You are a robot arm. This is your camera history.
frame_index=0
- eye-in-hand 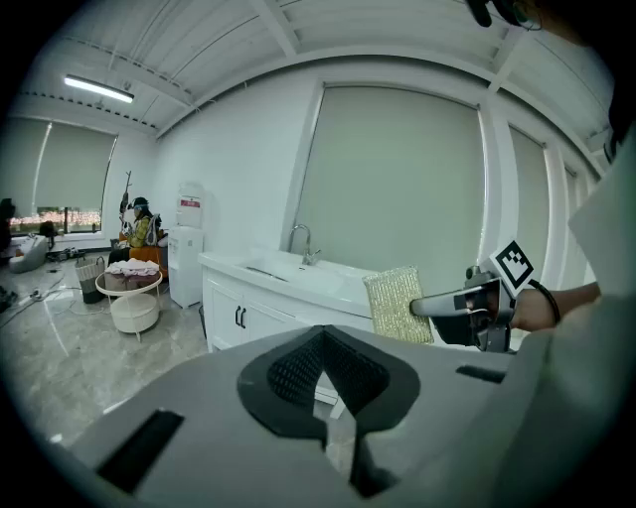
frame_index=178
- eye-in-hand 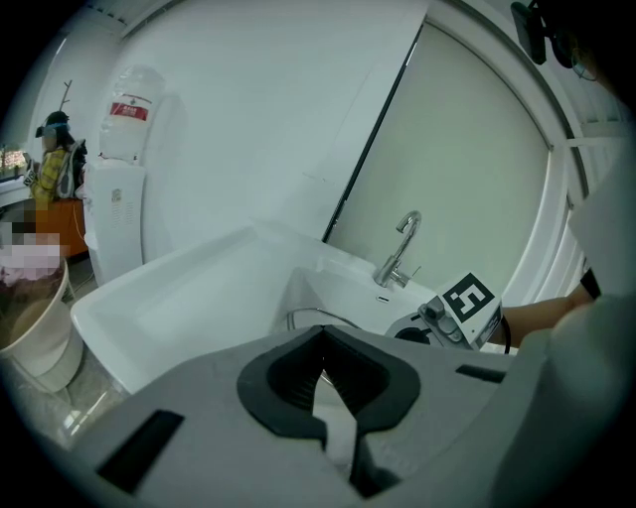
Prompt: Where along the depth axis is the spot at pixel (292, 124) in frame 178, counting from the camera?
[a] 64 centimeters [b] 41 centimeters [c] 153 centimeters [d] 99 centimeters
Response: b

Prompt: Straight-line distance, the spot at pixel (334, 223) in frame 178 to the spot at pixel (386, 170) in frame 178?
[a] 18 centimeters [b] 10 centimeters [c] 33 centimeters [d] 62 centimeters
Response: c

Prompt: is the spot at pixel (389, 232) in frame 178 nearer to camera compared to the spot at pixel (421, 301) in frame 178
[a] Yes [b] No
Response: b

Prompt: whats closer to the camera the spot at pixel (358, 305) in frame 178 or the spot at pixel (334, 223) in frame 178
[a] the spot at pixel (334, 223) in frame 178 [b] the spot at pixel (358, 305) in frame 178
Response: b

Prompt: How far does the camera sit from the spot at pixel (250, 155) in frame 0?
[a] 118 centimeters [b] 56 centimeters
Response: a

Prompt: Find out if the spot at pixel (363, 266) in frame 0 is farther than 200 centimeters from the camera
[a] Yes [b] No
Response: b

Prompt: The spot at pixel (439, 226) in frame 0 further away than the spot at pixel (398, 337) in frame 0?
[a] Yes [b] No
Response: a

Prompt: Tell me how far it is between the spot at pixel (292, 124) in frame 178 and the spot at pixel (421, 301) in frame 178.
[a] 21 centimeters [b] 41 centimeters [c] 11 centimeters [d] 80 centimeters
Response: d

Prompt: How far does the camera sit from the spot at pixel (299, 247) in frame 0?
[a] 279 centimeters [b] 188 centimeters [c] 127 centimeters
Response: c

